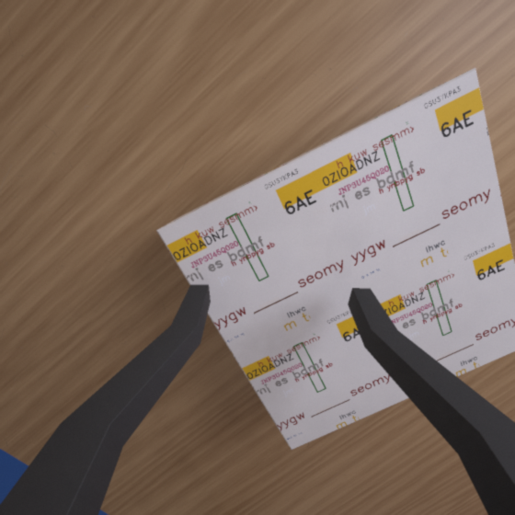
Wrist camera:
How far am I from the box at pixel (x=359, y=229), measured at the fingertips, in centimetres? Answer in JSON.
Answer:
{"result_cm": 5.2}
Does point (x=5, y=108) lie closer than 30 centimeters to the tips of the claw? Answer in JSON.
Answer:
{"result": true}
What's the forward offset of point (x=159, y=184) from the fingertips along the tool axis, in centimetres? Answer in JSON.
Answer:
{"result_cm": 6.7}
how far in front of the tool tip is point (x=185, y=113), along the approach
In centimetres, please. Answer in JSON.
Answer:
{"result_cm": 8.1}
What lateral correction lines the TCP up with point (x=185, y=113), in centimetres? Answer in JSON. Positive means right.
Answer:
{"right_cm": -5.5}
